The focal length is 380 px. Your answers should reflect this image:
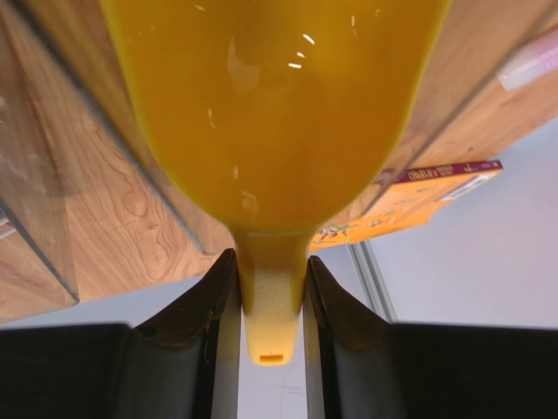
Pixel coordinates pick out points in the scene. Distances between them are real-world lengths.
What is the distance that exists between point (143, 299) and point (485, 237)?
0.485 metres

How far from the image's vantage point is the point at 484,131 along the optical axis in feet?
0.988

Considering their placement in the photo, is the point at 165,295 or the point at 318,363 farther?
the point at 165,295

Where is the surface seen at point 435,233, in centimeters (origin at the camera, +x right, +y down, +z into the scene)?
(21.9, 3.3, 52.7)

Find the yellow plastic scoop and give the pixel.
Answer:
(275, 105)

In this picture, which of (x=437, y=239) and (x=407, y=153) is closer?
(x=407, y=153)

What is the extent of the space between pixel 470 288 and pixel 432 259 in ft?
0.218

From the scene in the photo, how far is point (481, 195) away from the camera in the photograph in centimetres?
44.4

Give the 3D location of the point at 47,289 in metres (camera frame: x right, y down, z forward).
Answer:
(-0.244, 0.084, 0.389)

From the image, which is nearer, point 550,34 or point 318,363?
point 318,363

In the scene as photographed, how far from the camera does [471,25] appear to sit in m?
0.162

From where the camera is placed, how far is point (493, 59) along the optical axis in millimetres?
194

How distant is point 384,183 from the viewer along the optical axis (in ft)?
1.077

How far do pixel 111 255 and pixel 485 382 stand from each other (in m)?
0.351

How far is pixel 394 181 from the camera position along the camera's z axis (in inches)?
13.09

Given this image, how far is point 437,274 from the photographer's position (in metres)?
0.541

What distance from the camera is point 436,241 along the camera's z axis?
1.735 feet

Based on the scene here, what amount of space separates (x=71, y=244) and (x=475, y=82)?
293 mm
